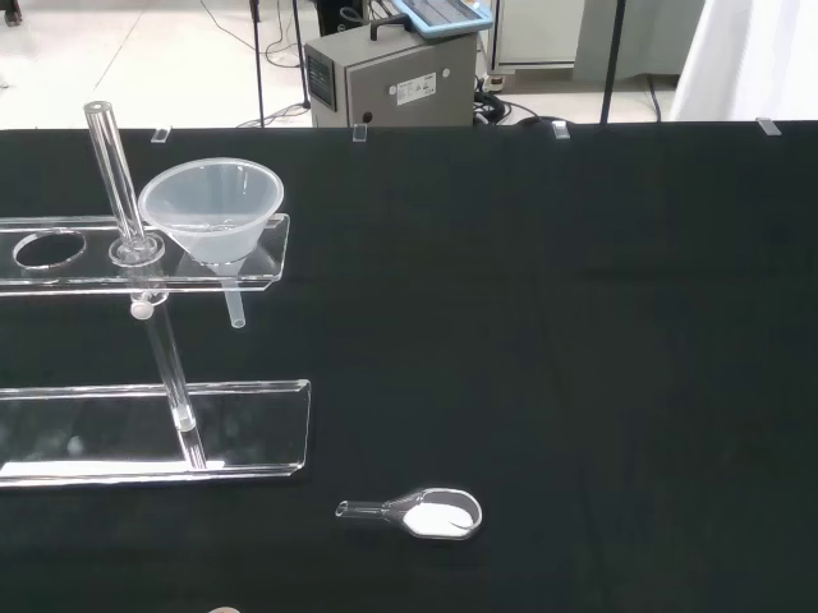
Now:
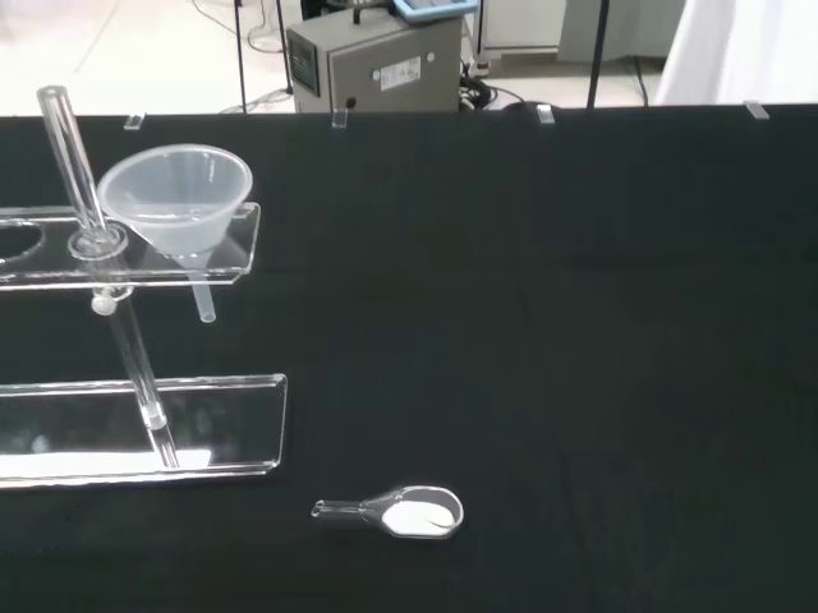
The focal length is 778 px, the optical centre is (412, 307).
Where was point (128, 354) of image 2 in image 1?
[162, 358]
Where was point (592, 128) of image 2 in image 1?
[606, 143]
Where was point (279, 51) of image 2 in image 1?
[296, 66]
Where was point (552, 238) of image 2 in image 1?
[568, 250]
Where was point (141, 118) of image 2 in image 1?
[167, 131]
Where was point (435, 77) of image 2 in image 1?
[450, 92]
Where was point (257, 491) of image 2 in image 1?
[282, 491]
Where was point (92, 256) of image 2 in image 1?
[131, 263]
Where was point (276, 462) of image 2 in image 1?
[301, 464]
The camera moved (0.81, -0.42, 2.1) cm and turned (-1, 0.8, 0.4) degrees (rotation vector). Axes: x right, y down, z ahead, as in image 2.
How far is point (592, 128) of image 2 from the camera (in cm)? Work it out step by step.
Match in image 1: (606, 143)
Lens distortion: small
Without the rotation = (606, 143) rotated by (1, -0.8, -0.4) degrees = (594, 128)
Shift in x = 594 - 592 = 2 px, too small to triangulate
Depth by eye ≈ 101.1 cm
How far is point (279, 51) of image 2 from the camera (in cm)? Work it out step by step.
Match in image 1: (296, 66)
Lens distortion: small
Without the rotation = (296, 66) rotated by (1, -0.8, -0.4) degrees = (282, 51)
Shift in x = 282 - 279 = 3 px, too small to triangulate
Depth by eye ≈ 279.3 cm
